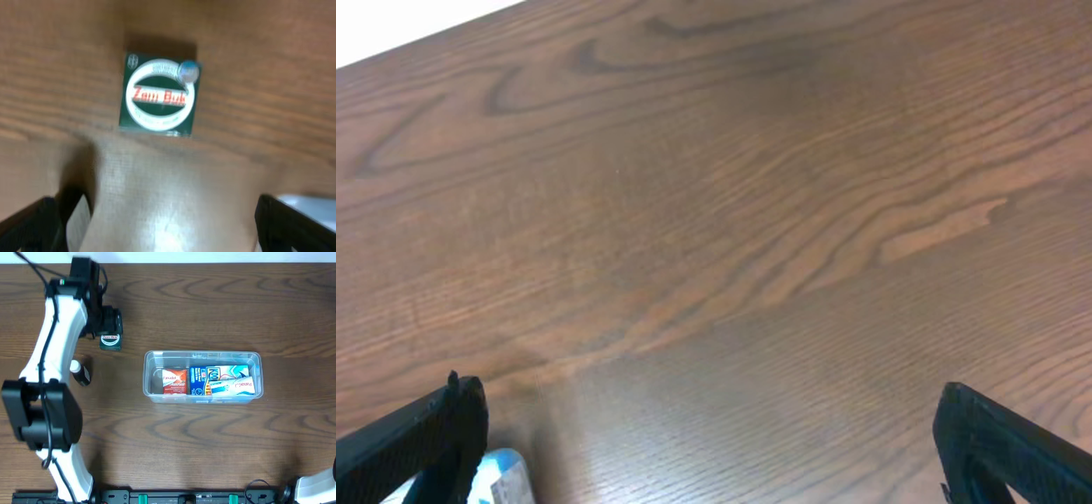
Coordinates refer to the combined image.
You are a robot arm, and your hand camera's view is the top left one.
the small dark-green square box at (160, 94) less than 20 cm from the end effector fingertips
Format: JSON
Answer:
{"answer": true}
